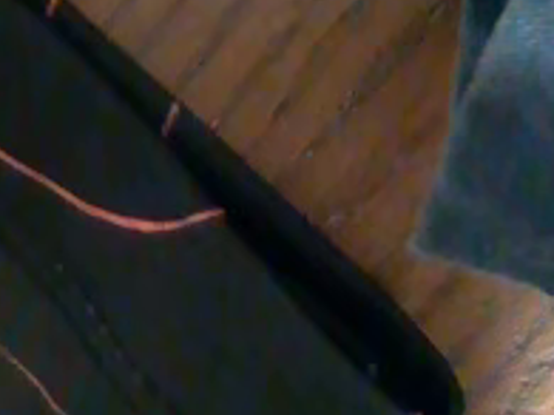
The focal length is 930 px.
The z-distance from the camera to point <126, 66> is ninety millimetres.
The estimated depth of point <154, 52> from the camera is ninety millimetres.
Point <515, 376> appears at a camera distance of ninety millimetres.
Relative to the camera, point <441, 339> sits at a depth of ninety millimetres.
